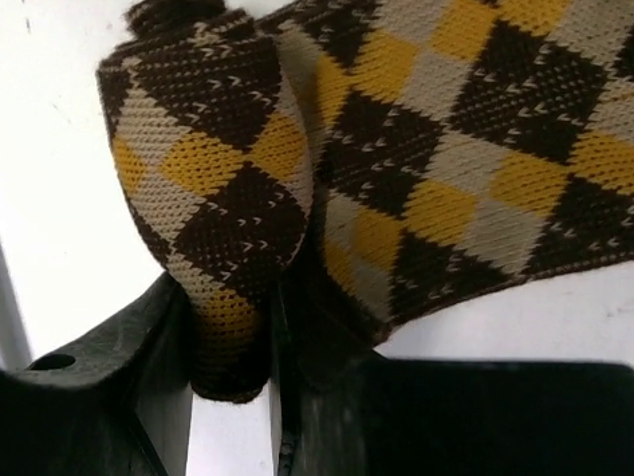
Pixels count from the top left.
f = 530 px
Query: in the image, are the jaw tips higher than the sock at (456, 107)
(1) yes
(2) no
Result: (2) no
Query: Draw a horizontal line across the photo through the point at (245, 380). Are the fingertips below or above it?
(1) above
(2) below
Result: (1) above
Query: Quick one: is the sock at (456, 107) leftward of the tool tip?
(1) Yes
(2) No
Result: (2) No
